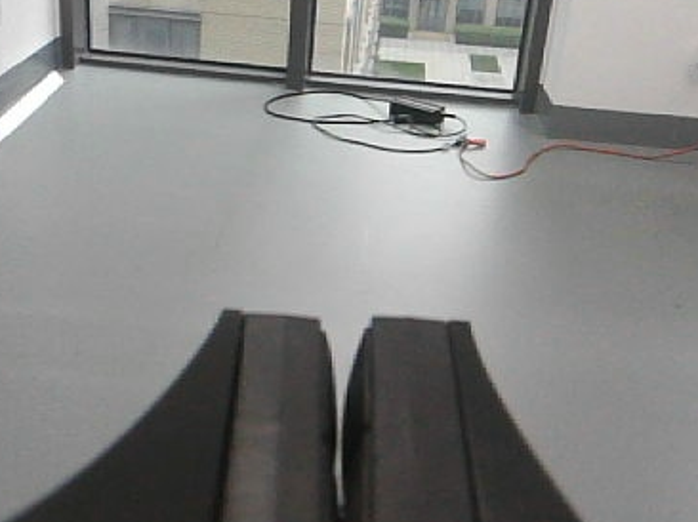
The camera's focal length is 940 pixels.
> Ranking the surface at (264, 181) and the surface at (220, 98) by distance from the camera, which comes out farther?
The surface at (220, 98).
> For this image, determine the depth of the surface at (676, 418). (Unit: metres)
1.70 m.
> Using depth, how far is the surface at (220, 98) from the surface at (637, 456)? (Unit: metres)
1.95 m.
